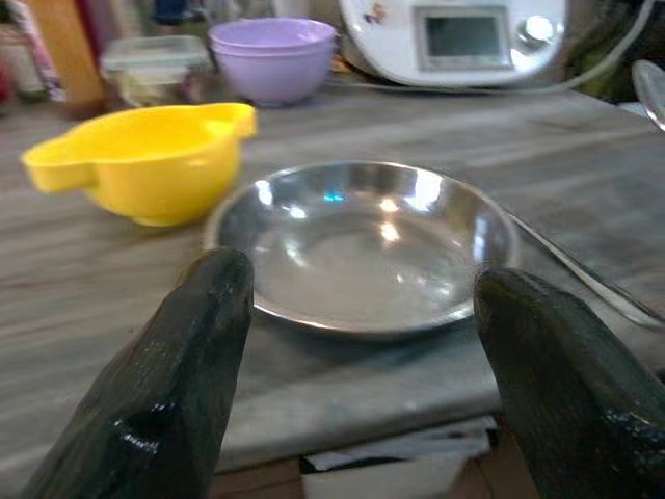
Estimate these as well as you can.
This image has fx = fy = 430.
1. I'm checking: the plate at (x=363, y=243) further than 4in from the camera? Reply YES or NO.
YES
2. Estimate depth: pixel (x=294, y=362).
Roughly 19.1cm from the viewpoint.
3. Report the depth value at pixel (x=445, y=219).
Maybe 26.1cm.
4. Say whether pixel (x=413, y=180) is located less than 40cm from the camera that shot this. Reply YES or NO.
YES
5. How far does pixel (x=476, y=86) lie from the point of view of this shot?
53.1cm, roughly.
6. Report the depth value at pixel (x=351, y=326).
I'd estimate 16.9cm.
